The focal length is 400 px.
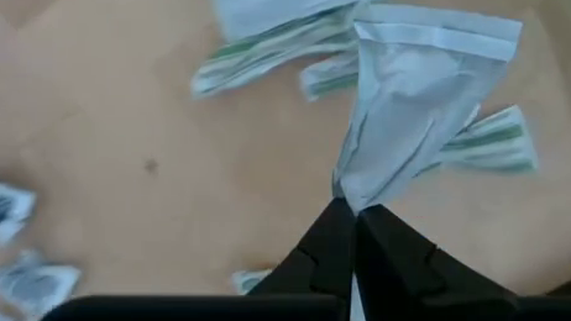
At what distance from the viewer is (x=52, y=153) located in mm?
221

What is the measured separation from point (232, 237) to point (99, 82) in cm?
10.8

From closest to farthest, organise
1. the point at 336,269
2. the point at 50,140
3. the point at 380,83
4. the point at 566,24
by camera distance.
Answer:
the point at 336,269 < the point at 380,83 < the point at 566,24 < the point at 50,140

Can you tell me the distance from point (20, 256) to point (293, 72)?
0.190m

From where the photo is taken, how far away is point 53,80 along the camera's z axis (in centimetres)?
20.8

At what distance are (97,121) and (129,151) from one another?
0.072ft

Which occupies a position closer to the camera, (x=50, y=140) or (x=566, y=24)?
(x=566, y=24)

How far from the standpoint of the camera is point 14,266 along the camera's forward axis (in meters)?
0.239

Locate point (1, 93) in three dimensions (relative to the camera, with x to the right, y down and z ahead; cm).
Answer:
(-14.5, -3.5, 21.2)

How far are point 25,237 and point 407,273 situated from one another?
243 mm

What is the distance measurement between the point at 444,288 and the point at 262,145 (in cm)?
16.1

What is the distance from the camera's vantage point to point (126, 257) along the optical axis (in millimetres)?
239

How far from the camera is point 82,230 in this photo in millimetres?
235

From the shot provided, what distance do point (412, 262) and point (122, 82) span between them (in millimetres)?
183

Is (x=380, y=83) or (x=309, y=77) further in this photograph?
(x=309, y=77)

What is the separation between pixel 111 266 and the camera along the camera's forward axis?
241 millimetres

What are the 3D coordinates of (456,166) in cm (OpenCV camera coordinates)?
(9.3, 0.3, 21.0)

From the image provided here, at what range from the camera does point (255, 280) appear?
23.9cm

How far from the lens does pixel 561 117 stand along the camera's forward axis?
0.651ft

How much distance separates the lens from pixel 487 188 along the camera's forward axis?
0.213 meters

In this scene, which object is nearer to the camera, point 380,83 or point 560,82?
point 380,83

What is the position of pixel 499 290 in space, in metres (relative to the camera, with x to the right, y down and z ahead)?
(0.032, 0.019, 0.057)

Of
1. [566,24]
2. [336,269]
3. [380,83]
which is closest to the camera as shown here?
[336,269]
